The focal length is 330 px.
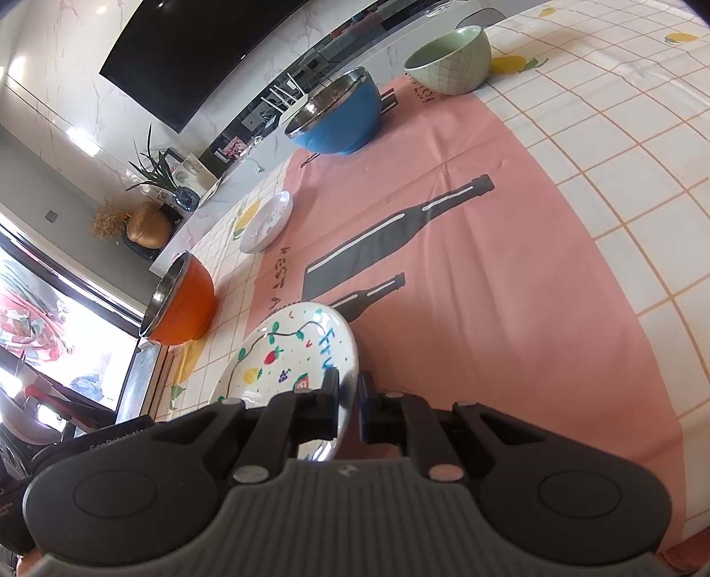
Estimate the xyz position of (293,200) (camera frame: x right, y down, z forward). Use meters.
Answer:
(-0.072, -0.125, 0.406)

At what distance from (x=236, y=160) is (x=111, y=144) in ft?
3.00

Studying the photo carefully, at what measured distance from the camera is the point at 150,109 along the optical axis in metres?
1.35

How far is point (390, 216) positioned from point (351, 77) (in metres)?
0.22

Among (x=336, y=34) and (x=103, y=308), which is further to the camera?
(x=103, y=308)

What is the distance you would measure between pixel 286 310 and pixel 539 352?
15.4 centimetres

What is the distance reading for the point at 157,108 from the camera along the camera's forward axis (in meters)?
1.35

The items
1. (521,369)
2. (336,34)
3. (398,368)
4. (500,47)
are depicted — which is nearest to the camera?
(521,369)

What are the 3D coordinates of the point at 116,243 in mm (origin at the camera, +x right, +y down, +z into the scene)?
(-1780, -425, 2064)

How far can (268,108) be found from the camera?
149.0 cm

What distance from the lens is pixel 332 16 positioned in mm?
1122

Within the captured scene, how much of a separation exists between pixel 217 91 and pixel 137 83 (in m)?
0.47

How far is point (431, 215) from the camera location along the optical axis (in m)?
0.22

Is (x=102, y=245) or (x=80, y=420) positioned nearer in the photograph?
(x=80, y=420)

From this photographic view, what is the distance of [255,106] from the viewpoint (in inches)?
58.89

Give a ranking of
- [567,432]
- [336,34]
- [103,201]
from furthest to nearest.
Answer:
[103,201]
[336,34]
[567,432]

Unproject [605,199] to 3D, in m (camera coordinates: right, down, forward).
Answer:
(0.135, -0.053, 0.131)

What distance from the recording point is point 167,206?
6.565ft

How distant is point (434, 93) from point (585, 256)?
287 mm

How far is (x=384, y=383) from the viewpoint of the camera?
173 millimetres

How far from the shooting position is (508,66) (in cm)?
25.2

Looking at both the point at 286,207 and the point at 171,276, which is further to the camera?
the point at 171,276

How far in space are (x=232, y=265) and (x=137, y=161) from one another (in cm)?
191.5
